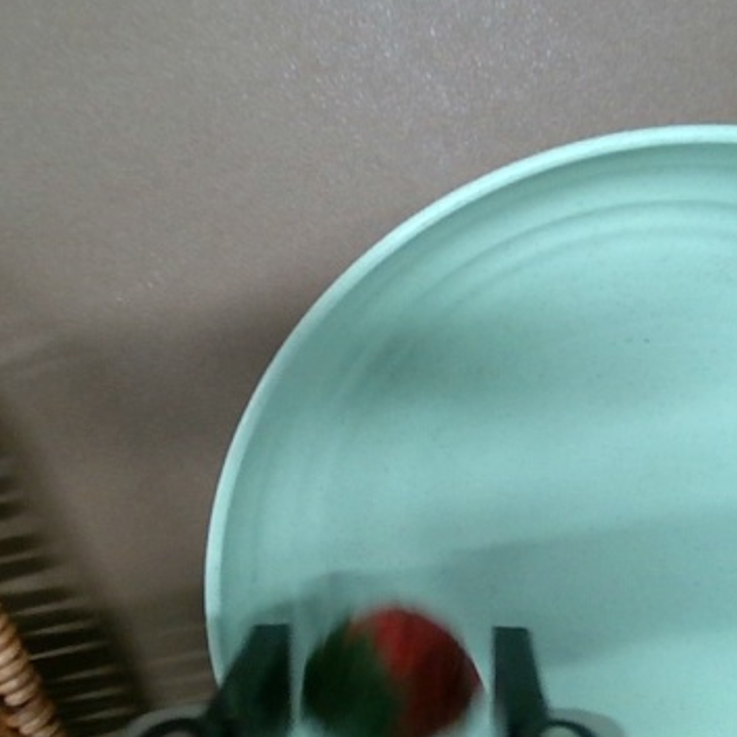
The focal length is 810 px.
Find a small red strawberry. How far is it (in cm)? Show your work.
Pixel: (388, 681)
Edge pixels: (332, 633), (442, 729)
Size in pixels = sqrt((442 - 332)^2 + (729 - 633)^2) = 146 px
Physical size ≈ 2.8 cm
Distance = focal length * physical size / size in pixels = 810 * 2.8 / 146 = 15.5 cm
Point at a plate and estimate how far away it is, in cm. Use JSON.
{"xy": [721, 409], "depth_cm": 17.9}
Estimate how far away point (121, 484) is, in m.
0.19
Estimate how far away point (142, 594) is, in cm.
19.4
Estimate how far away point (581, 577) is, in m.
0.19
